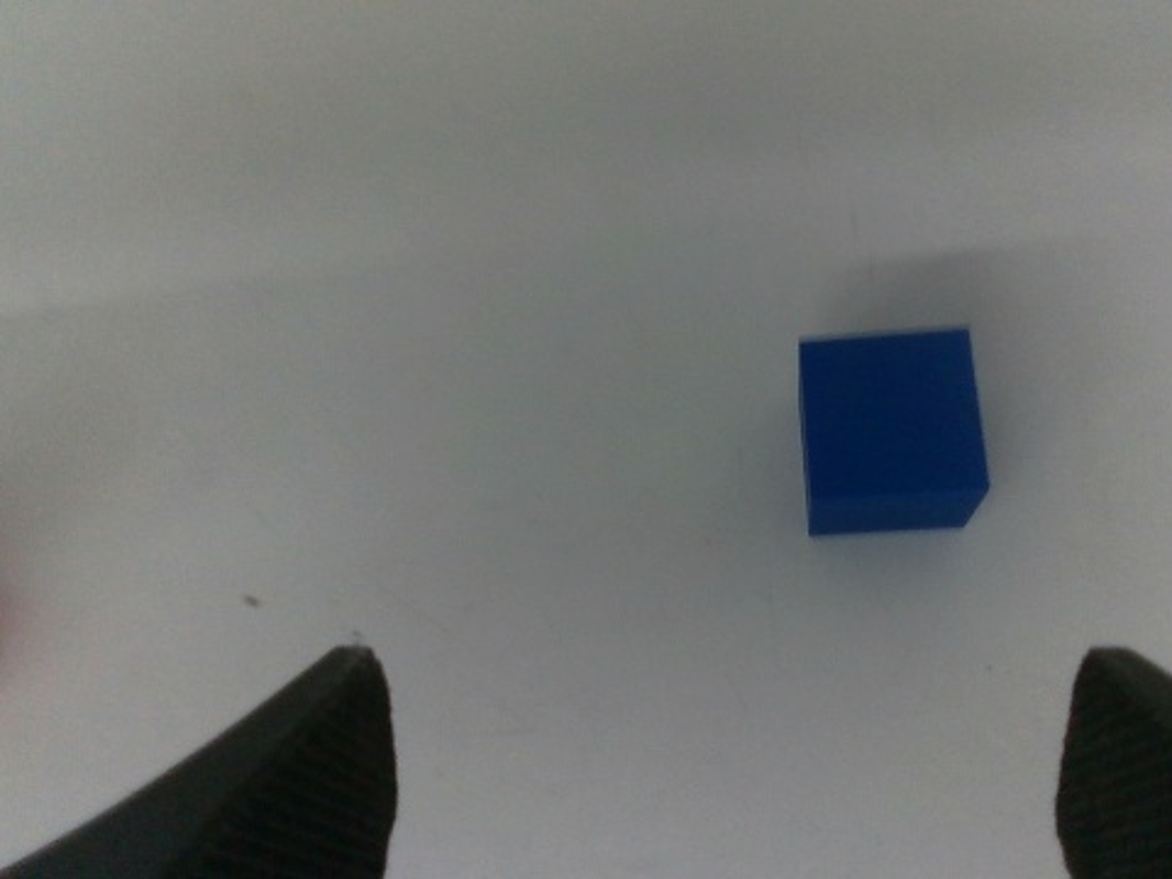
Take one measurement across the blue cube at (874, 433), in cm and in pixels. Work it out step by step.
Actual span ≈ 4.8 cm
Edges: (805, 438), (980, 426)
Span in pixels = √((980 - 805)² + (438 - 426)²) = 175 px
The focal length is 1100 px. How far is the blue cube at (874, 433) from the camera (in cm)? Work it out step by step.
Depth = focal length · actual span / span in pixels = 1100 · 4.8 / 175 = 30.2 cm
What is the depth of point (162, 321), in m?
0.413
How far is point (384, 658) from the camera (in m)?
0.359
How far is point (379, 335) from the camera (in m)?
0.398
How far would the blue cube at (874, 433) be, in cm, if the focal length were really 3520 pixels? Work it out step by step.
Depth = focal length · actual span / span in pixels = 3520 · 4.8 / 175 = 96.5 cm
